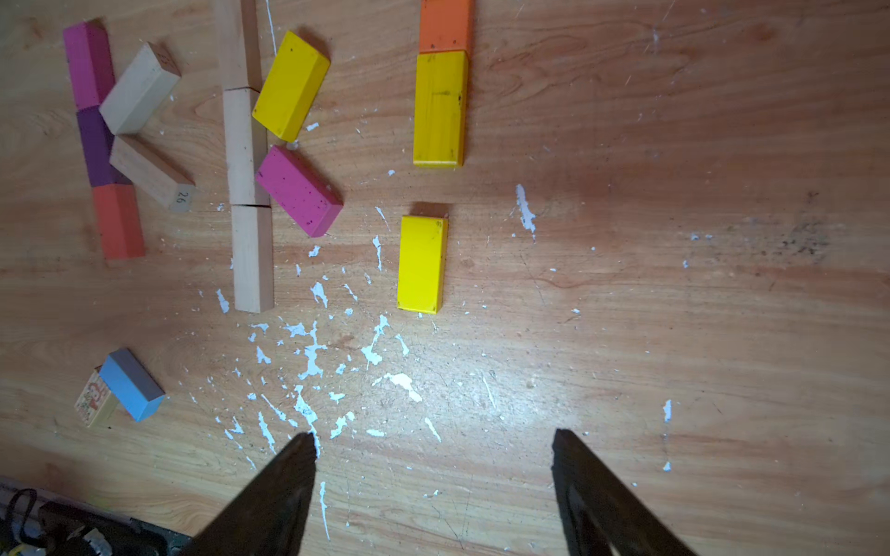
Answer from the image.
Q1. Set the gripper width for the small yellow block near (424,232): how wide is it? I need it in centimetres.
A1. 3.0cm

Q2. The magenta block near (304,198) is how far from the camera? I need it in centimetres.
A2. 21.7cm

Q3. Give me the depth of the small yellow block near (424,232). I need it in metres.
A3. 0.198m

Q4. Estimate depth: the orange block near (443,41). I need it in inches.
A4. 7.2in

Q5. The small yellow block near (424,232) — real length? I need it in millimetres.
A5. 58mm

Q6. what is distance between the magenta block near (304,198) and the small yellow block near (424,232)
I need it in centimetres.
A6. 9.0cm

